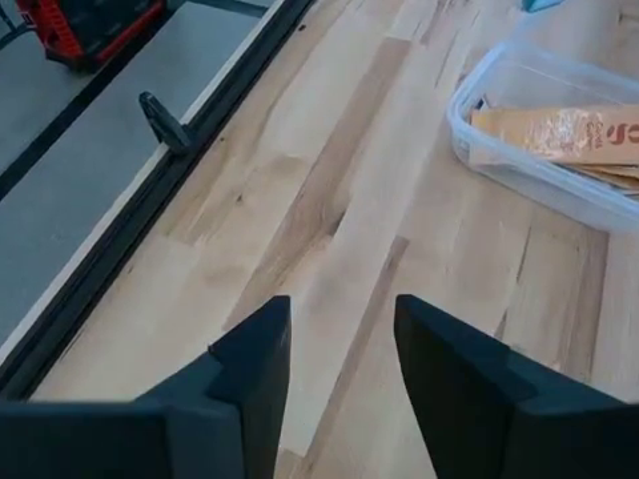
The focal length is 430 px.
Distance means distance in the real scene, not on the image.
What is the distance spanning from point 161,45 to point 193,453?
6.581 ft

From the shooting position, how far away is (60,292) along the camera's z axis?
31.0cm

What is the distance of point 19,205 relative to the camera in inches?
53.74

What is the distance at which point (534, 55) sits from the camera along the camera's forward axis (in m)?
0.412

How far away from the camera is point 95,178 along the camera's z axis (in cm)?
140.9

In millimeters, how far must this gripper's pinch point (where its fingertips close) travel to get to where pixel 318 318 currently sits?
205

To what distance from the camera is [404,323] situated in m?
0.100

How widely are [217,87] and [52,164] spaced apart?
1328mm

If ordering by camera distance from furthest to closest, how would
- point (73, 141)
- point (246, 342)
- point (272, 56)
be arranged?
point (73, 141) > point (272, 56) > point (246, 342)

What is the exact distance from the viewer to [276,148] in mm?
393

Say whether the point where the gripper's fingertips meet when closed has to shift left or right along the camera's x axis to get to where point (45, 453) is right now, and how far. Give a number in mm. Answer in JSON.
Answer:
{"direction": "left", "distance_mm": 30}

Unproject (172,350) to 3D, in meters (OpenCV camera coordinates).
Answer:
(-0.105, 0.080, 0.304)

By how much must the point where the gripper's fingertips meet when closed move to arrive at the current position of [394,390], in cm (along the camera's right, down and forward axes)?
(4.3, 8.1, 17.7)

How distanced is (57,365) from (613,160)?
44.9 centimetres

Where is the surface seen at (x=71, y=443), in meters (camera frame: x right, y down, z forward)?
(-0.020, 0.017, 0.034)

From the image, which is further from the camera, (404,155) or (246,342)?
(404,155)

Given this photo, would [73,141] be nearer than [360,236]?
No

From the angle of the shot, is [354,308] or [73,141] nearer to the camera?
[354,308]

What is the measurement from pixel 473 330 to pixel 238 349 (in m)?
0.045

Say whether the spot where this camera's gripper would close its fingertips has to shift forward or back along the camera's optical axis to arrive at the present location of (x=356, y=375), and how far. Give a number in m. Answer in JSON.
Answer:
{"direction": "forward", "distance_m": 0.182}

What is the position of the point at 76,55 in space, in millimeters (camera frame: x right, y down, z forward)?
(-910, -690, 1581)

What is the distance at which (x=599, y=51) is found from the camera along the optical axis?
44.5 centimetres

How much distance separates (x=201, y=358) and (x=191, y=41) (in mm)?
1945

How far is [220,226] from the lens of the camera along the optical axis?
353 mm

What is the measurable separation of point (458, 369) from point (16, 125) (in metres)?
1.923

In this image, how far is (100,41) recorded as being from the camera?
1.607 meters

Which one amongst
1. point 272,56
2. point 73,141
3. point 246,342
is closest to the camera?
point 246,342
